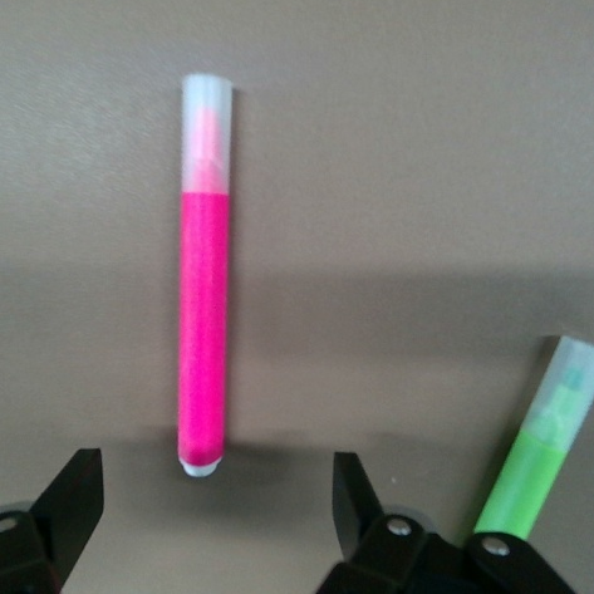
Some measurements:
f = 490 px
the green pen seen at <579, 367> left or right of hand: right
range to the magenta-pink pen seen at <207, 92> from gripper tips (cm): 12
